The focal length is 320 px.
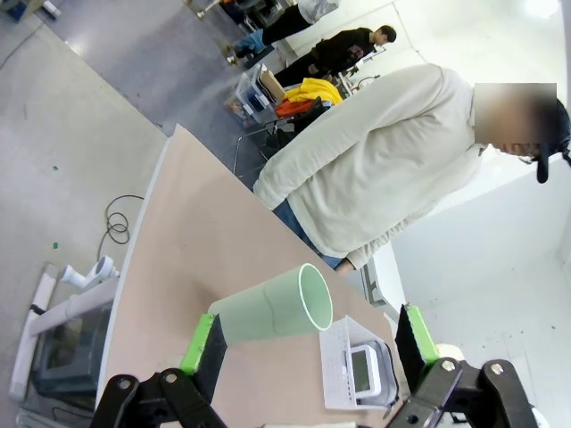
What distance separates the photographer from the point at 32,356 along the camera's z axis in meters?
0.74

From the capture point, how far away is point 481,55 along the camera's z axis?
398.9cm

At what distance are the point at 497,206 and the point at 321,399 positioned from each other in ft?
7.54

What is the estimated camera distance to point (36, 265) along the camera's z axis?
2.973 feet

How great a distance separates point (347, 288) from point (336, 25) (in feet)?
20.59

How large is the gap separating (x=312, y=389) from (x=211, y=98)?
8.124 ft

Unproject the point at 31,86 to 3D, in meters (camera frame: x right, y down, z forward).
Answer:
(-1.196, -0.658, 1.024)

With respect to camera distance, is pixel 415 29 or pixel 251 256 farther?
pixel 415 29

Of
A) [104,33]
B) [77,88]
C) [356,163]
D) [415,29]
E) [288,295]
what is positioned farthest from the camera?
[415,29]

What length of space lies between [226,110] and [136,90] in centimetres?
102.8

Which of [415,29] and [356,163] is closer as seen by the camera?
[356,163]

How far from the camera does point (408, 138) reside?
699 millimetres

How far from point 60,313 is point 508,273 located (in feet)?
13.79

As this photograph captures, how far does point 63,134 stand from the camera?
3.816ft

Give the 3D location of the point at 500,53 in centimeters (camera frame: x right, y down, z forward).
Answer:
(324.9, -274.2, 373.4)

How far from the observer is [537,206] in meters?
2.25

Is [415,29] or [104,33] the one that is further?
[415,29]

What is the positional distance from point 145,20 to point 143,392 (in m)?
2.77

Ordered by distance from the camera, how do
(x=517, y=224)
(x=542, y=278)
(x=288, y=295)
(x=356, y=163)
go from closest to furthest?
(x=288, y=295)
(x=356, y=163)
(x=517, y=224)
(x=542, y=278)

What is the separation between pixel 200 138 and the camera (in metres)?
2.16

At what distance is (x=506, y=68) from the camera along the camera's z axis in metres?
3.62

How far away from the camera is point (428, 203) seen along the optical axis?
0.86 metres

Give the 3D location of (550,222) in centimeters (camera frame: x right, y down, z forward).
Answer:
(254.5, -7.6, 246.5)
